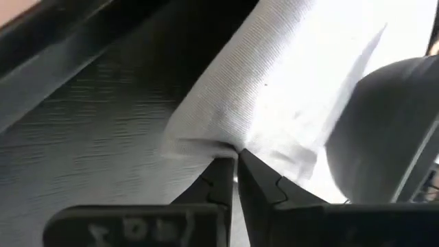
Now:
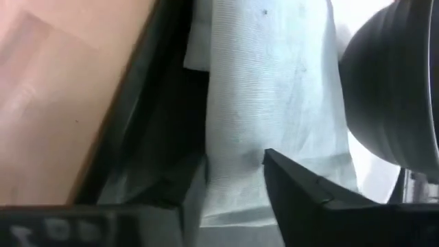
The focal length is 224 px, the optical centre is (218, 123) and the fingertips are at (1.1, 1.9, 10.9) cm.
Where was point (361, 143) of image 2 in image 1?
[329, 164]
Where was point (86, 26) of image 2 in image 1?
out of view
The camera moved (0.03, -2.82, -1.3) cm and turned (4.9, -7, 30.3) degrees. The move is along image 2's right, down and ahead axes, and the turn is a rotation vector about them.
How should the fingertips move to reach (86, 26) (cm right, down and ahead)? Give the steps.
Match in image 1: out of view, so can't triangulate
Estimated depth ≈ 10.3 cm
Right of the camera = (x - centre x) × depth / focal length = (86 - 218) × 10.3 / 224 = -6.1 cm
Down from the camera = (y - centre y) × depth / focal length = (26 - 123) × 10.3 / 224 = -4.5 cm
Offset = (right, down, depth) - fingertips = (-6.1, -4.5, 10.3) - (1.1, 1.9, 10.9) = (-7.2, -6.4, -0.6) cm
Would the fingertips close on that exact spot? no
